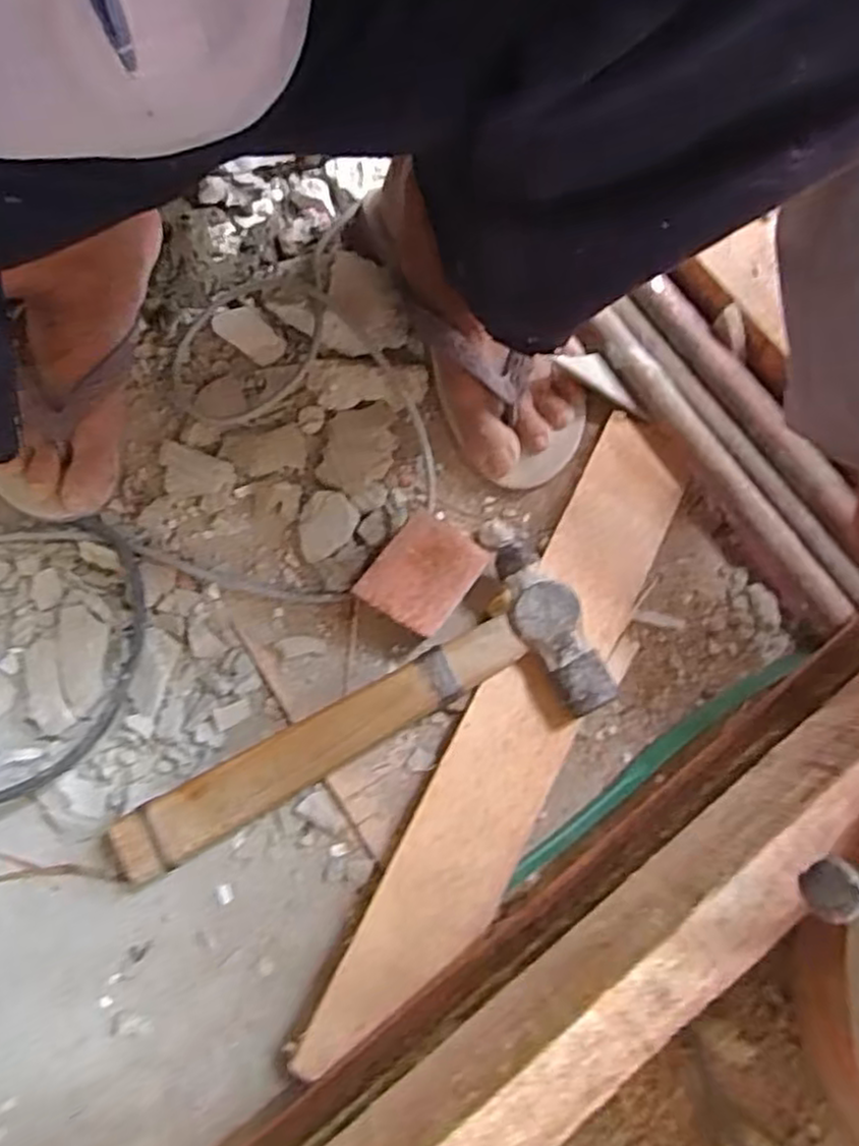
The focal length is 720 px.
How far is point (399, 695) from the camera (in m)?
0.410
